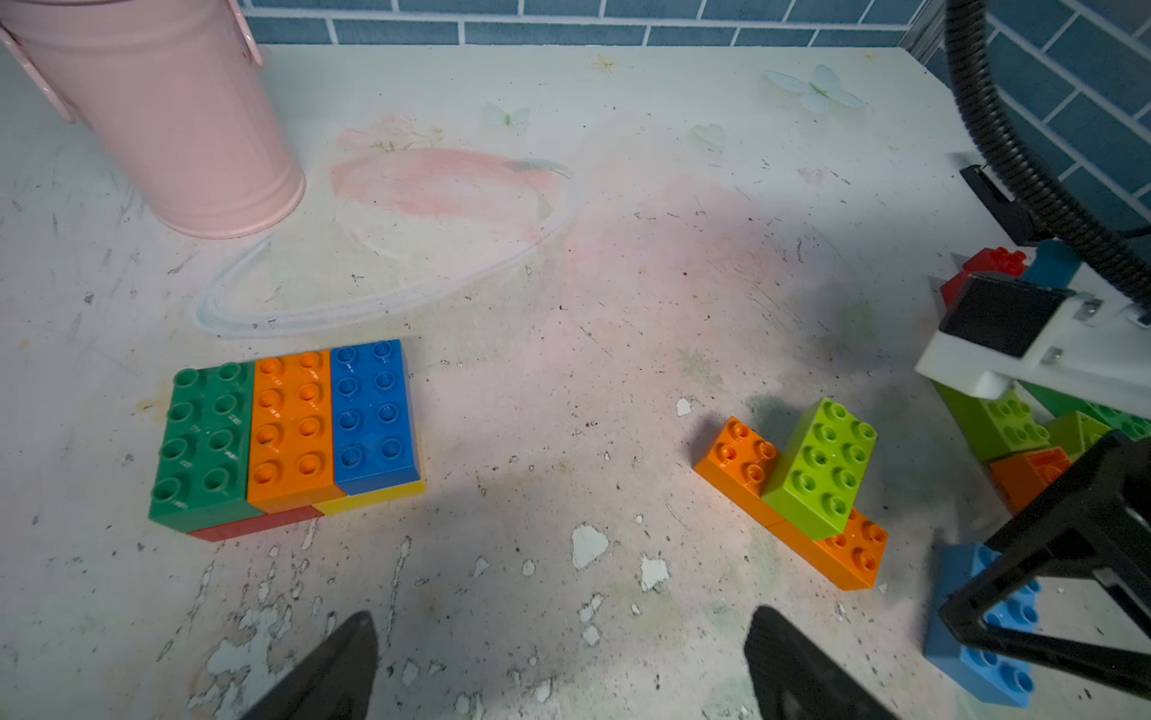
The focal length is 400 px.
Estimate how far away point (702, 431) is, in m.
0.243
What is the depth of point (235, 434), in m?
0.168
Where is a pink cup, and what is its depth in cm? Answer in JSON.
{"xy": [141, 66], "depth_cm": 18.8}
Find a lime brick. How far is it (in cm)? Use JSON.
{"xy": [1001, 428], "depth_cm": 25.0}
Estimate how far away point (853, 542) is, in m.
0.204
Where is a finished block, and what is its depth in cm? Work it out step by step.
Position in the image: (813, 486)
Edge pixels: (795, 526), (851, 415)
Apparent size = √((851 - 795)² + (526 - 415)²) = 124 px
Physical size ≈ 6.5 cm
Depth = focal length × physical size / apparent size = 400 × 6.5 / 124 = 21.0 cm
